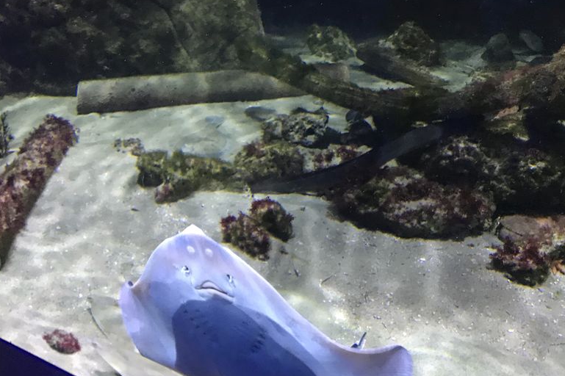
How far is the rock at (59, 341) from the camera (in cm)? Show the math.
Edge pixels: (43, 334), (80, 349)
True span ≈ 22.4 cm
Span in pixels = sqrt((80 - 43)^2 + (349 - 334)^2) = 40 px
Focal length ≈ 420 px
Depth = focal length * true span / span in pixels = 420 * 22.4 / 40 = 235.2 cm
